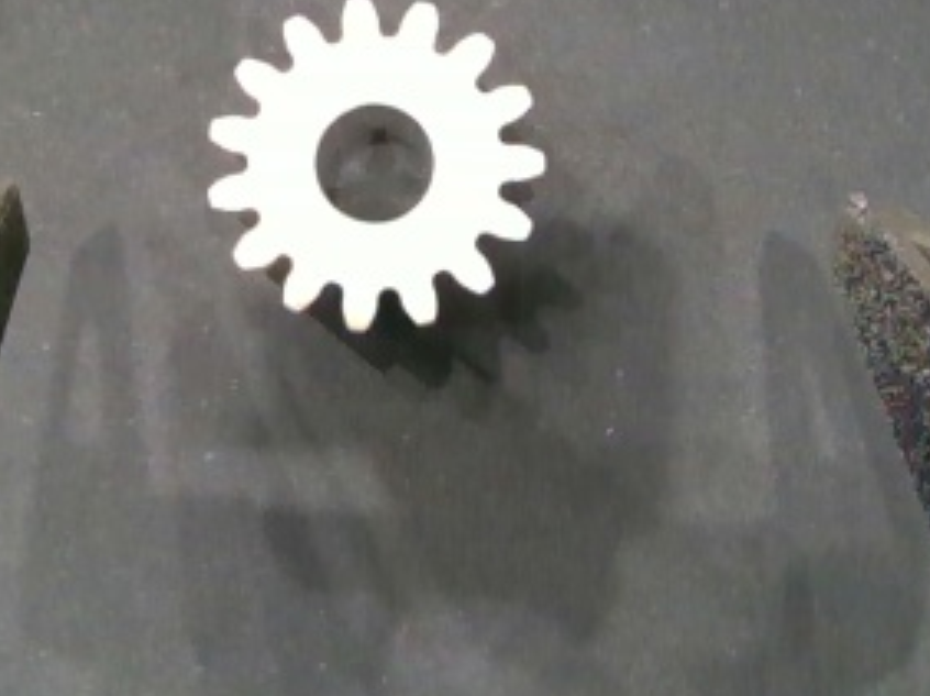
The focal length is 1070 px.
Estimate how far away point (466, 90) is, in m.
0.134
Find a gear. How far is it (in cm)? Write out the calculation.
Pixel: (364, 70)
Endpoints: (247, 159), (540, 173)
Span in the image = sqrt((540 - 247)^2 + (173 - 159)^2) = 293 px
Physical span: about 3.6 cm
Distance from the camera = focal length * physical span / span in the image = 1070 * 3.6 / 293 = 13.1 cm
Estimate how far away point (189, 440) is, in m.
0.157
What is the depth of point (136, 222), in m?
0.158
